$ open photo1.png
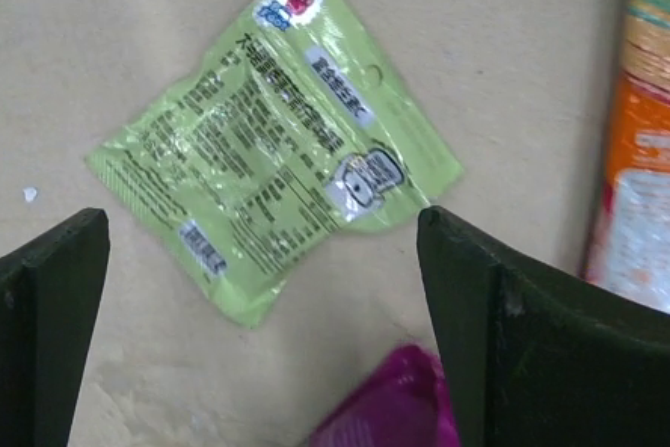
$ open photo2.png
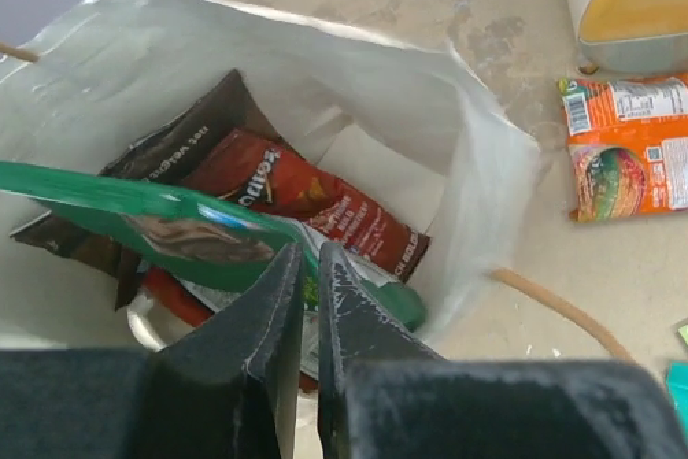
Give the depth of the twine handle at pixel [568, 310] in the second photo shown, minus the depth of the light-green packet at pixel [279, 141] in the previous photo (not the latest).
243 mm.

